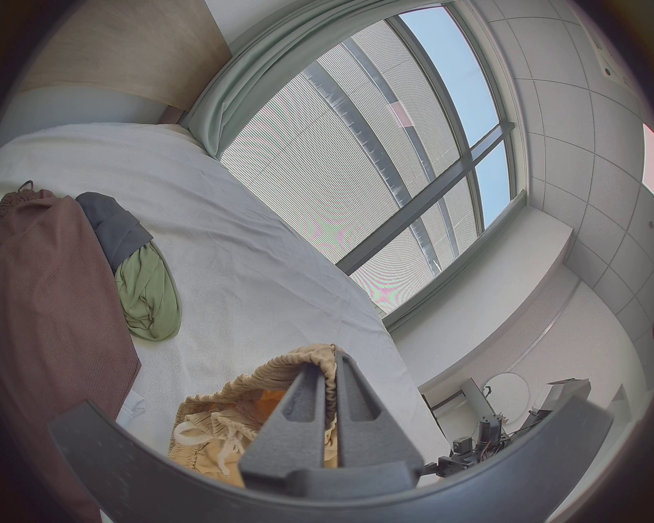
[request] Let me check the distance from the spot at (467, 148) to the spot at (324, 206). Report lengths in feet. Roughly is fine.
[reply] 5
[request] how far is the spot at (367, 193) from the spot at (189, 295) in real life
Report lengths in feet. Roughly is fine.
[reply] 4
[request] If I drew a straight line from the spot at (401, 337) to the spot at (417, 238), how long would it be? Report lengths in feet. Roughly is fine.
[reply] 4
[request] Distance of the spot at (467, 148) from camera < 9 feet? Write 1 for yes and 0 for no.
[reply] 1
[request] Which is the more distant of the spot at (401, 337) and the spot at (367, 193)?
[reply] spot at (401, 337)
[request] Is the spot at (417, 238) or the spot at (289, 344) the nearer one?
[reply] spot at (289, 344)
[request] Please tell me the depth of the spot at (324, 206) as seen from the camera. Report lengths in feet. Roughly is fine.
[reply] 4
